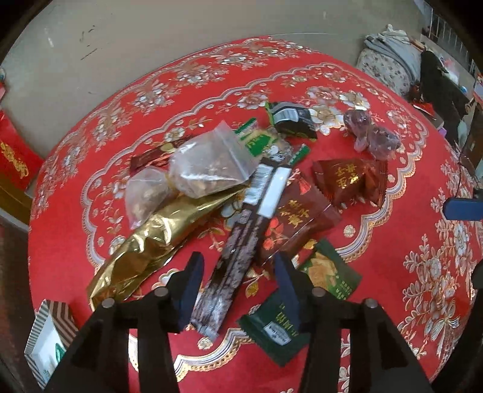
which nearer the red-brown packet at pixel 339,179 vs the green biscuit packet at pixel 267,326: green biscuit packet
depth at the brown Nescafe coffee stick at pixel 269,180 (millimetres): 130
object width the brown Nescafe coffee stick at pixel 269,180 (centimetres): 2.1
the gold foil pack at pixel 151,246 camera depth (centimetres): 13.0
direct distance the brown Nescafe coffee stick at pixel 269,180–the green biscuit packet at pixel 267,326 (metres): 0.104
